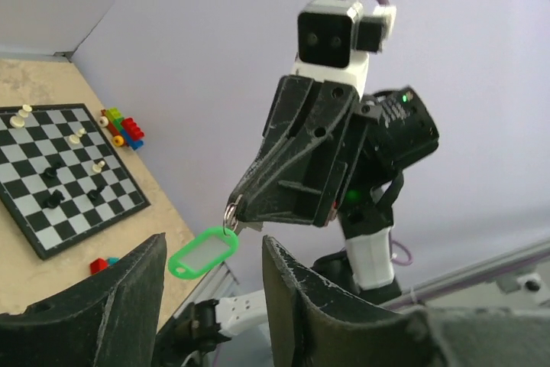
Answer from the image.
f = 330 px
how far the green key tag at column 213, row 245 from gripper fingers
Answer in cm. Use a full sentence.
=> The distance separating the green key tag at column 213, row 245 from the fingertips is 3.2 centimetres.
